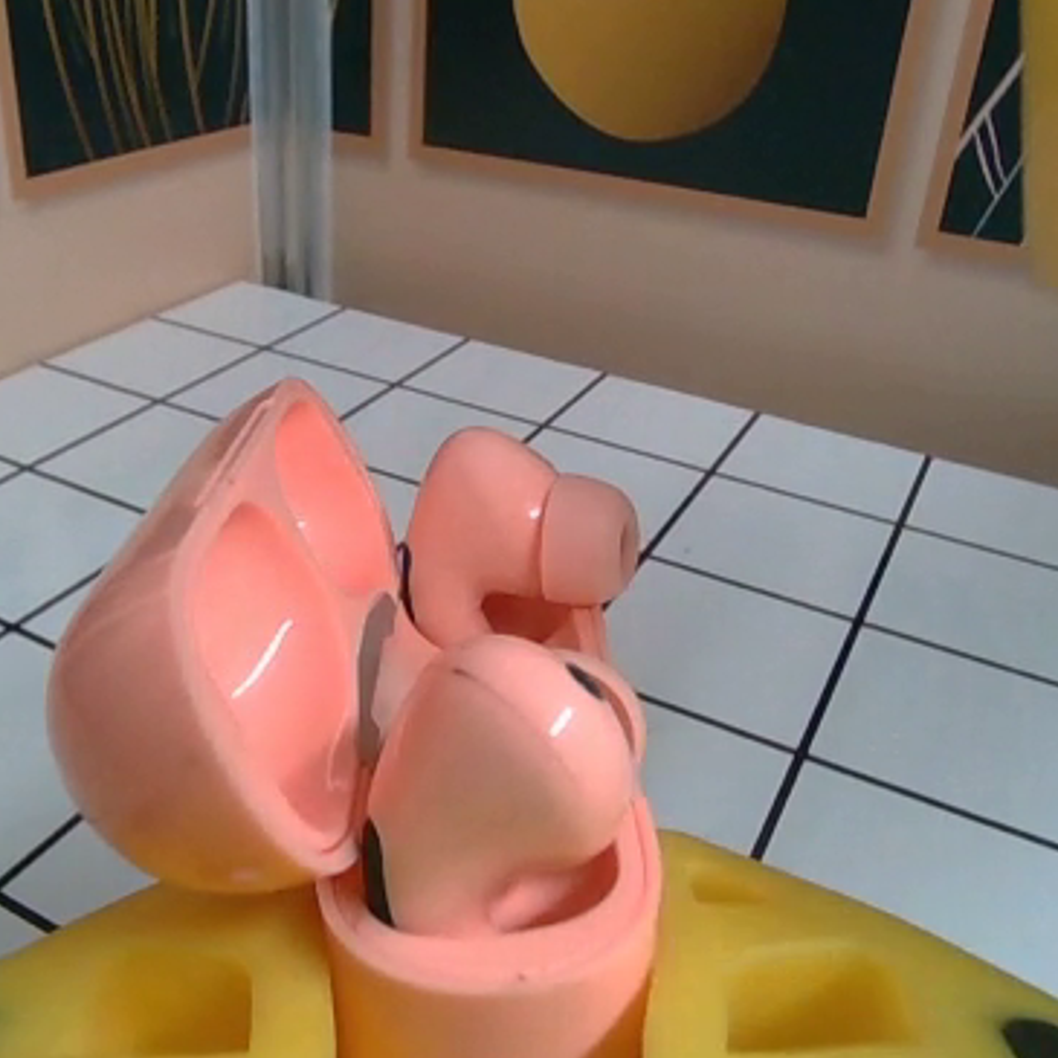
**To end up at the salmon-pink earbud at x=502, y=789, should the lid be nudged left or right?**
right

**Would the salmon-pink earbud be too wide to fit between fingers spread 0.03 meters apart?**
no

